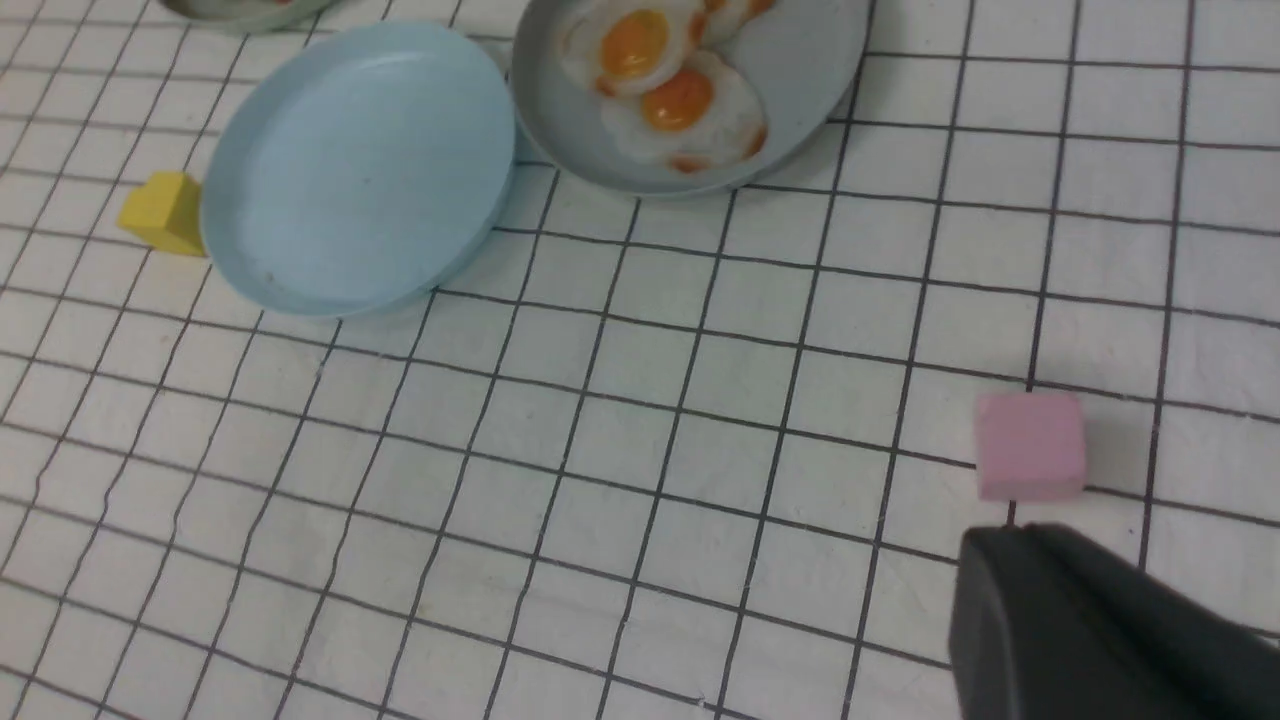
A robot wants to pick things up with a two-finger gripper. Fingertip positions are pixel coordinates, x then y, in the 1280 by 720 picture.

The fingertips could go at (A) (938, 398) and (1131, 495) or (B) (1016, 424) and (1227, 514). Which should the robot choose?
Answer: A

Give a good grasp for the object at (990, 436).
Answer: [[946, 455], [1103, 457]]

